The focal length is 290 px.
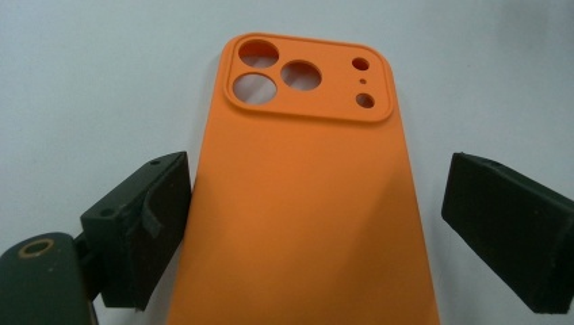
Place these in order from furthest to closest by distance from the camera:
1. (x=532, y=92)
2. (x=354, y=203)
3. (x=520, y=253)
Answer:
1. (x=532, y=92)
2. (x=354, y=203)
3. (x=520, y=253)

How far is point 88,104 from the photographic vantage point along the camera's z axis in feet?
0.388

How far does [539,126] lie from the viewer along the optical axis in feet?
0.446

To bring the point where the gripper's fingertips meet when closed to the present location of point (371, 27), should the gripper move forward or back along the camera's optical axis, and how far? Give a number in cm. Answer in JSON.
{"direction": "forward", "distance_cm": 4.7}

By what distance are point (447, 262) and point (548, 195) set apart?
0.051 metres

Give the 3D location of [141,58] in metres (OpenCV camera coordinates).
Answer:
(-0.066, -0.047, 0.133)

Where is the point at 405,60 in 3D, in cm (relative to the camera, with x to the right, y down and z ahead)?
(6.1, -5.2, 14.9)

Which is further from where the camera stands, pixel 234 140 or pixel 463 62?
pixel 463 62

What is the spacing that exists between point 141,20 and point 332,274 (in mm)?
147

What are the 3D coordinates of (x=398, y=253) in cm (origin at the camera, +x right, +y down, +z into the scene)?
(3.1, 2.5, 8.1)

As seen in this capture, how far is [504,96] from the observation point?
5.65 inches

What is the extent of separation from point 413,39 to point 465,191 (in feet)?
0.359

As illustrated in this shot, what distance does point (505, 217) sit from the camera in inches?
2.68

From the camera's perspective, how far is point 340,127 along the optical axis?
4.14 inches

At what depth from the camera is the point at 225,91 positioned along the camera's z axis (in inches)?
4.07

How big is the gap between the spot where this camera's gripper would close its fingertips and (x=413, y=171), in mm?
41

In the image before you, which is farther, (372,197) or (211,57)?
(211,57)

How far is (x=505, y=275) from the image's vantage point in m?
0.069

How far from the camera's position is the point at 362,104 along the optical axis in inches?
4.78

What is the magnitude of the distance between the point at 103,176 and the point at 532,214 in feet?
0.411

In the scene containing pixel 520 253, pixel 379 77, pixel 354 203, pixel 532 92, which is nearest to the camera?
pixel 520 253

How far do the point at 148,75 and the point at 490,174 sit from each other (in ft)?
0.431

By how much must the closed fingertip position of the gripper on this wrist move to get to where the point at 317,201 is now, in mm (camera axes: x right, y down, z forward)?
(-1, 5, -27)

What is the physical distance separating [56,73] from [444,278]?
17.2 cm

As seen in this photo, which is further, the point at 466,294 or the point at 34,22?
the point at 34,22

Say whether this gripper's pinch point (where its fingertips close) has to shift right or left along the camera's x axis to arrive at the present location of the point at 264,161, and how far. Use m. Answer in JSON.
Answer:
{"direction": "left", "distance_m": 0.017}

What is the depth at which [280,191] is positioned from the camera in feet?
0.282
